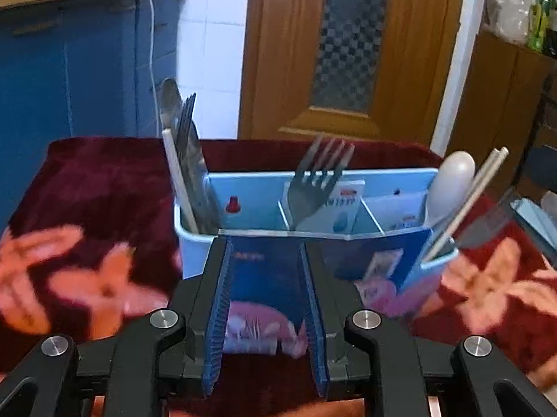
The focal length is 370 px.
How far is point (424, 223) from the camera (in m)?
0.258
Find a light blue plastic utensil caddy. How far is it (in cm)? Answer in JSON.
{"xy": [194, 247], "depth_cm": 17.8}
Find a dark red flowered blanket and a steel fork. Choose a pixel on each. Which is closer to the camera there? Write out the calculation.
Dark red flowered blanket: pixel (82, 217), depth ≈ 32.7 cm
Steel fork: pixel (315, 178), depth ≈ 20.2 cm
Comparison: 20.2 < 32.7
Closer to the camera: steel fork
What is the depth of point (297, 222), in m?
0.218
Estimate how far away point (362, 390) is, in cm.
6.4
